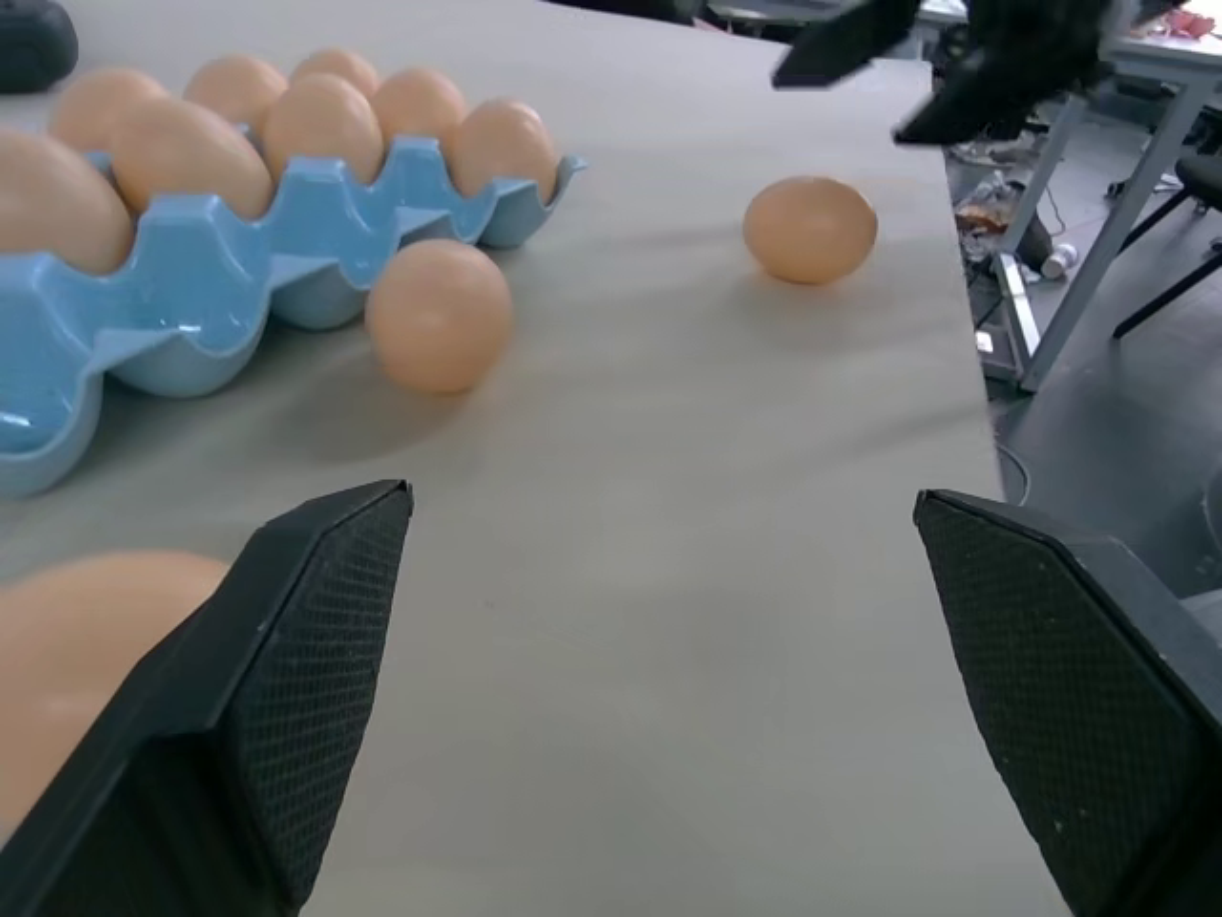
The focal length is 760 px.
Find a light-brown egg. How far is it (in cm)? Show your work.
Position in the image: (440, 310)
Edges: (405, 384), (473, 247)
Size in the image = √((473 - 405)² + (384 - 247)²) = 153 px
Actual size ≈ 4.2 cm
Depth = focal length × actual size / size in the image = 760 × 4.2 / 153 = 20.9 cm
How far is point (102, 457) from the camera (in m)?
0.18
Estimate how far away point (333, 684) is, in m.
0.07
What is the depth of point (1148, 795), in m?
0.06
